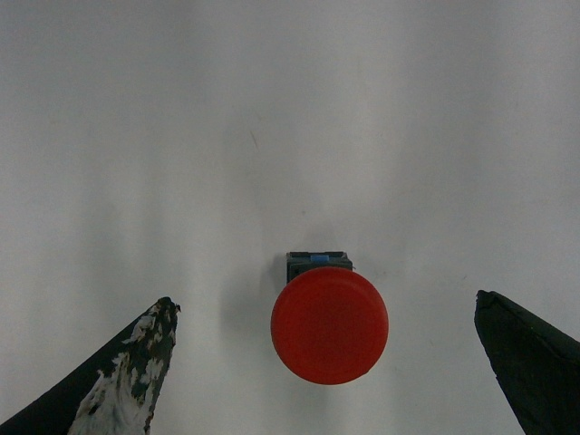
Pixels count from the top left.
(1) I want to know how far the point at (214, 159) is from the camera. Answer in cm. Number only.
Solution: 17.4
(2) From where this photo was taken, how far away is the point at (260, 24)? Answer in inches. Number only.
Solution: 6.8
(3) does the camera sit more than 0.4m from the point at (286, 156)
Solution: No.
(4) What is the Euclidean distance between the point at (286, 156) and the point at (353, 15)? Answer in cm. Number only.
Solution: 7.6
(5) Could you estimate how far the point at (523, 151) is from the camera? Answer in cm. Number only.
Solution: 18.3
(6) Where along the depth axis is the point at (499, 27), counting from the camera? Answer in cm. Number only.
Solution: 18.1
